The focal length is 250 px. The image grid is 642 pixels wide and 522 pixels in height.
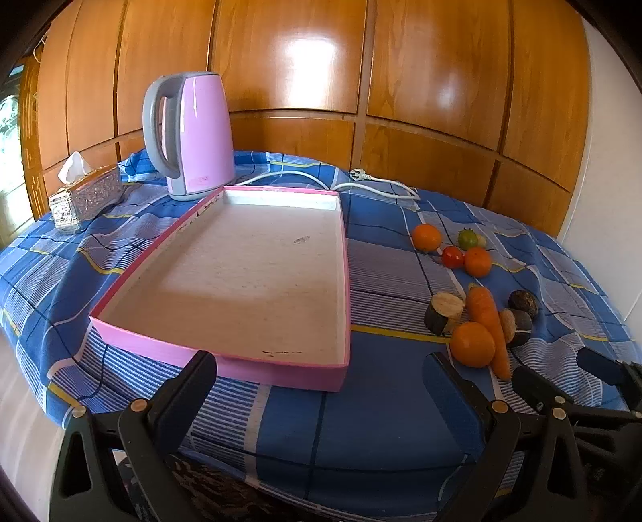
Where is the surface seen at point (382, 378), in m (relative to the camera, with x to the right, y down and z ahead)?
(0.043, 0.066, 0.153)

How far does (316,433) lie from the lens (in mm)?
120

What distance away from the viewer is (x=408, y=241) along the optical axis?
0.328 m

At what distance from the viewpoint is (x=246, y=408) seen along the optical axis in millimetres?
128

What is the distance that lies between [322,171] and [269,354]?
0.474 metres

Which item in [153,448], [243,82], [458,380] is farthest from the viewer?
[243,82]

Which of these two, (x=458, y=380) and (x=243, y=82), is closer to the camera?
(x=458, y=380)

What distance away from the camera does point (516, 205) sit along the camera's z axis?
53.3cm

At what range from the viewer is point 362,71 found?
0.406 m

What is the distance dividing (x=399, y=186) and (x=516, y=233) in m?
0.304

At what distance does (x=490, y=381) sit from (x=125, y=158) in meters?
0.997

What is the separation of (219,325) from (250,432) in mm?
85

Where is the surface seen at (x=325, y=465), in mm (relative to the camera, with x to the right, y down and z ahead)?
(4, 101, 106)

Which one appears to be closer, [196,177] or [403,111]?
[196,177]

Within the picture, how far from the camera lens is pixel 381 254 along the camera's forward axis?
0.289 metres

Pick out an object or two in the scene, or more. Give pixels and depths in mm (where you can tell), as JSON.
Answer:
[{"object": "pink electric kettle", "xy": [193, 137], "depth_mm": 327}, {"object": "empty pink tray", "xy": [225, 363], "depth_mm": 127}, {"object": "silver tissue box", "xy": [84, 199]}, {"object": "carrot", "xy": [488, 325], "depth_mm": 174}]

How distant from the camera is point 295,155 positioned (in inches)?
21.40

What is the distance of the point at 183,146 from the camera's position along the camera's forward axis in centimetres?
32.9
